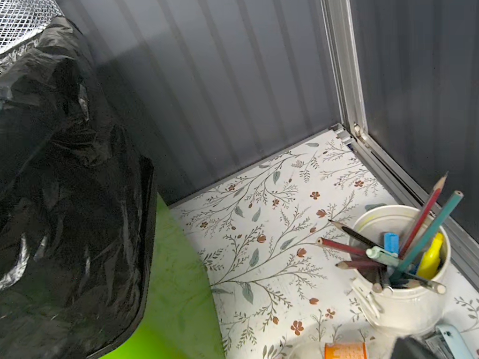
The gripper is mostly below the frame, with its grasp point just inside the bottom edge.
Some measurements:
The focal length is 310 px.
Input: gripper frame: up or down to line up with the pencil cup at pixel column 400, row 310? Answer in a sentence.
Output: To aim directly at the pencil cup at pixel column 400, row 310, the end effector must shift, in its own frame, down.
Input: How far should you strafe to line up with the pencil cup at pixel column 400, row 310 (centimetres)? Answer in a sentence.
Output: The side-to-side move that centers the gripper on the pencil cup at pixel column 400, row 310 is 16.1 cm right.
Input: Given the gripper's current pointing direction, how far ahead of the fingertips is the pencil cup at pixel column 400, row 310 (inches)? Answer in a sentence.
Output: In the gripper's forward direction, the gap from the tips to the pencil cup at pixel column 400, row 310 measures 6.1 in.
